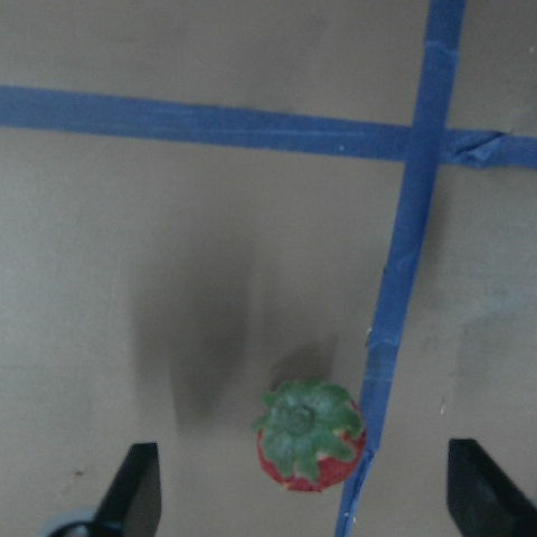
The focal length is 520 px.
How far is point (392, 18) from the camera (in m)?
0.136
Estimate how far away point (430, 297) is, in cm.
16.3
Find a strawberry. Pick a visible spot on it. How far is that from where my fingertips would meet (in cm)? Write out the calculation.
Where the fingertips would meet: at (300, 457), depth: about 16.0 cm
Strawberry: at (310, 431), depth: about 14.3 cm
Forward = object depth - fingertip depth = 14.3 - 16.0 = -1.7 cm
Right of the fingertips: about 0.1 cm
Down from the fingertips: about -1.3 cm
Straight-line distance = sqrt(forward^2 + right^2 + down^2) = sqrt((-1.7)^2 + 0.1^2 + (-1.3)^2) = 2.1 cm
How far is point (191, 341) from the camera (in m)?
0.155
